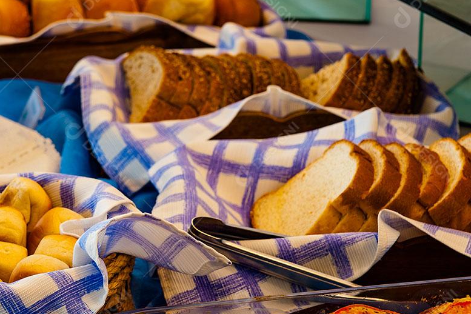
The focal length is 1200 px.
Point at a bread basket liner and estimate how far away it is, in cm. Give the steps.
Position in the image: (167, 137)
Opposite edges: (85, 117), (438, 91)
Apparent size = √((438 − 85)² + (117 − 91)²) = 354 px
True size ≈ 33.7 cm
Depth = focal length × true size / apparent size = 1200 × 33.7 / 354 = 114.2 cm
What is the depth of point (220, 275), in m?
0.930
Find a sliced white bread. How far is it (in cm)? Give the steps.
Position in the image: (317, 193)
Opposite edges: (258, 228), (370, 159)
Apparent size = √((370 − 258)² + (228 − 159)²) = 132 px
True size ≈ 10.9 cm
Depth = focal length × true size / apparent size = 1200 × 10.9 / 132 = 99.1 cm
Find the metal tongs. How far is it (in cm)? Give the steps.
Position in the image: (257, 259)
Opposite edges: (191, 224), (358, 287)
Apparent size = √((358 − 191)² + (287 − 224)²) = 178 px
True size ≈ 13.7 cm
Depth = focal length × true size / apparent size = 1200 × 13.7 / 178 = 92.4 cm
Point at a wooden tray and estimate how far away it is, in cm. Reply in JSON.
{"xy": [70, 52], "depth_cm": 133.9}
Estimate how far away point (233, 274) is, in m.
0.929
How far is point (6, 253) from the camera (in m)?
0.885
